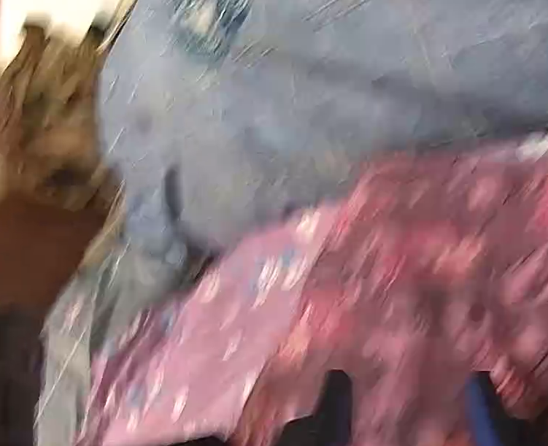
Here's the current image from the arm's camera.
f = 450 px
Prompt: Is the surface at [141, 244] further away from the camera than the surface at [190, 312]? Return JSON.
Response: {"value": true}

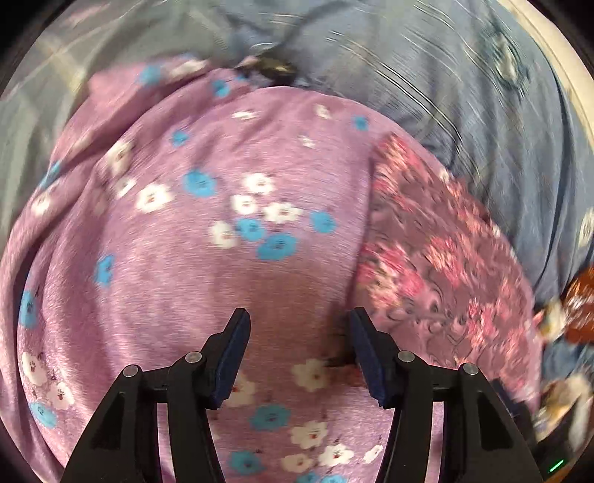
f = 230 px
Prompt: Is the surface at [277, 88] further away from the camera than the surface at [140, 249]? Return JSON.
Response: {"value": true}

